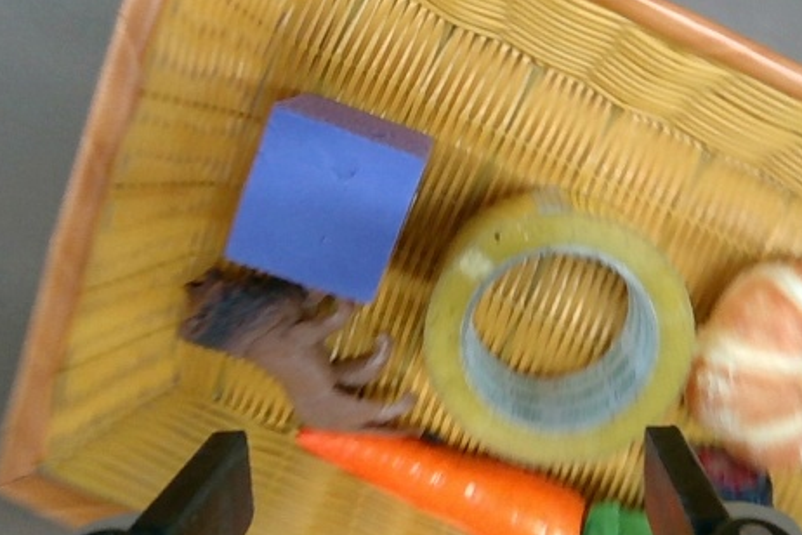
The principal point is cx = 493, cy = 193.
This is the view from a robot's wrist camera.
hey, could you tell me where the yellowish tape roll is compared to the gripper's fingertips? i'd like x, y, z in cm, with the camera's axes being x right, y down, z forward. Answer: (3.2, 4.0, 13.1)
